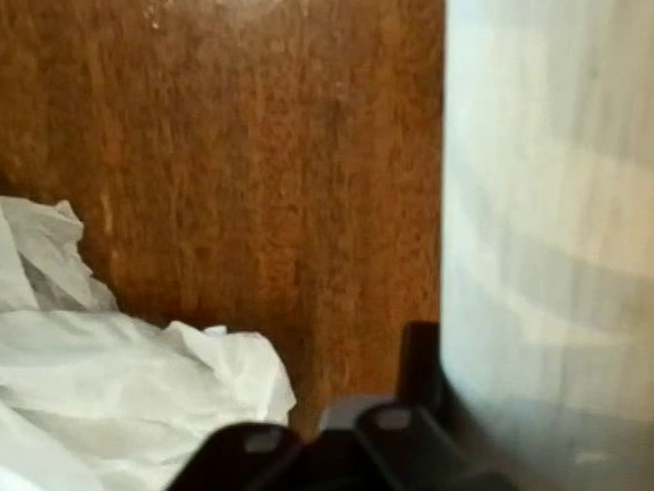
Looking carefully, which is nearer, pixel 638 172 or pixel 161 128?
pixel 638 172

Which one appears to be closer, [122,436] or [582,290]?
[582,290]

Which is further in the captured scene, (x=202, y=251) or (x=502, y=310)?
(x=202, y=251)

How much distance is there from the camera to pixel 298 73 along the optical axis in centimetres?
20.8

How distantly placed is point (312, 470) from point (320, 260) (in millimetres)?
115

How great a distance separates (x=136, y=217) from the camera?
234 mm

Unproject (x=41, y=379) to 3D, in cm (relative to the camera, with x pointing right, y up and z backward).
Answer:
(-7.6, -3.6, -23.4)

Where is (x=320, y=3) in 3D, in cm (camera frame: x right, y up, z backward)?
(-0.1, 5.7, -20.0)

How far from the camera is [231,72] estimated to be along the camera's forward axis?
0.21 metres

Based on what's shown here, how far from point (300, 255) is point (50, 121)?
0.07 m

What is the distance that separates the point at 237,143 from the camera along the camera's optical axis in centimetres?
21.9

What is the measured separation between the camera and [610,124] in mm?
107

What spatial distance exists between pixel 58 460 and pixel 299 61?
129 mm

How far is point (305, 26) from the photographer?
203 millimetres

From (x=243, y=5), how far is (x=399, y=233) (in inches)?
2.69

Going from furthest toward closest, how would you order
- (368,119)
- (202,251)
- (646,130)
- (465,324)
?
(202,251)
(368,119)
(465,324)
(646,130)

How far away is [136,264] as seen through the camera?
24.1cm

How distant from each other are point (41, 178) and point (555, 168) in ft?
0.53

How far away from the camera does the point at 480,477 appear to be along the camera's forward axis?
0.323ft

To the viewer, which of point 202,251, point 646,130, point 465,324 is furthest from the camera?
point 202,251

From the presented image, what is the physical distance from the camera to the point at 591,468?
0.411 feet

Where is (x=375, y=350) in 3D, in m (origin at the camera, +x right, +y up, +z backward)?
(0.014, -0.030, -0.239)
